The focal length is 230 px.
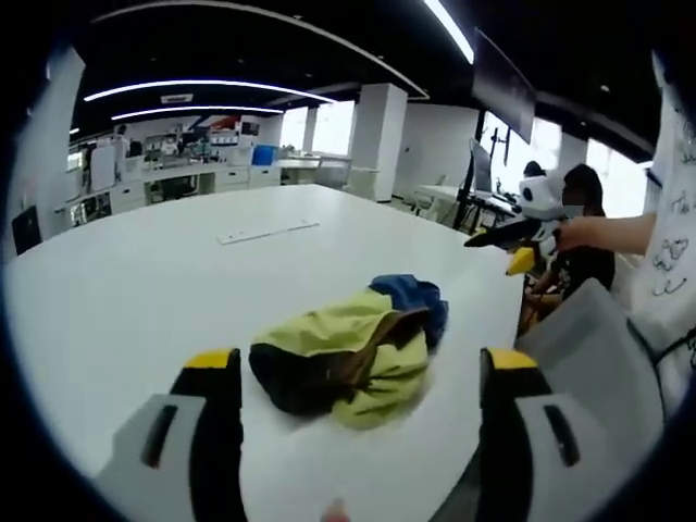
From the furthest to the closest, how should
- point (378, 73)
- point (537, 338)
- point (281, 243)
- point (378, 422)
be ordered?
point (378, 73)
point (281, 243)
point (537, 338)
point (378, 422)

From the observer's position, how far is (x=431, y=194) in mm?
2322

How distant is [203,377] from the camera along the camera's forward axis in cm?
6.9

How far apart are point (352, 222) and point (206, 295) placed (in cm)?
51.2

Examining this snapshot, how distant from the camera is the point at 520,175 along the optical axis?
3485mm

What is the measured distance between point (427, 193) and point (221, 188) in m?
2.225

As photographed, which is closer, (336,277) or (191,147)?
(336,277)

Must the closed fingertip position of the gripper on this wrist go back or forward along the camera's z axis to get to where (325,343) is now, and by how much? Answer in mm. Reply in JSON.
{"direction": "forward", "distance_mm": 88}

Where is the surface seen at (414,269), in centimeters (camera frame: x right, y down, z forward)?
(12.4, 3.1, 49.2)

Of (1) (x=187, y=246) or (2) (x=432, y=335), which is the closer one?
(2) (x=432, y=335)

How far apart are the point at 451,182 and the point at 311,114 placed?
4474mm

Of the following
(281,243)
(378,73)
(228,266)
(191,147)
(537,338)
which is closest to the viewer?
(537,338)

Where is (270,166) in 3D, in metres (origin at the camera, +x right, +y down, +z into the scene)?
(-1.018, -1.018, 2.376)

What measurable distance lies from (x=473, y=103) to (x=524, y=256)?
215.15 inches

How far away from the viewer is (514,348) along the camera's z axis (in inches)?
11.35

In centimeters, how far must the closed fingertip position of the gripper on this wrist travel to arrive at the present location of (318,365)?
9.3

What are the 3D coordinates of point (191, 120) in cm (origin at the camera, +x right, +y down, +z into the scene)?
(-483.8, -392.0, 445.6)

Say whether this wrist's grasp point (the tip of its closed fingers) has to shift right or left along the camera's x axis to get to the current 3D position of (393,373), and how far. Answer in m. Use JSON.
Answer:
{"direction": "right", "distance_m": 0.035}

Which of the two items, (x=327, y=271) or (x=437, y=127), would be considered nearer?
(x=327, y=271)

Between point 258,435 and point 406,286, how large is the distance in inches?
10.50

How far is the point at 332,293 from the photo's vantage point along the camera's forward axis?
0.370 m

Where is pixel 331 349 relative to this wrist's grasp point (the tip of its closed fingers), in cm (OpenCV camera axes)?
(-2.4, 4.2, 8.6)

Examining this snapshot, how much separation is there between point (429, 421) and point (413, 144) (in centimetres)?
568.0

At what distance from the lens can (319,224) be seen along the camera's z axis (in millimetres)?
672

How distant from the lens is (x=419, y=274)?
470 mm

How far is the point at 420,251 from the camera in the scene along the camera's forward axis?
0.586m

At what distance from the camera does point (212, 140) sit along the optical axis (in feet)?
15.326
